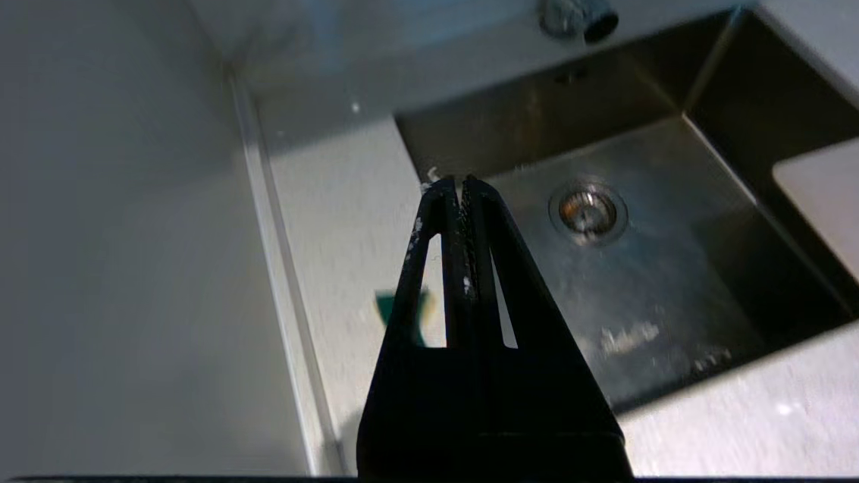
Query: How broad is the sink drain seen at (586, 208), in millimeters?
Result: 106 mm
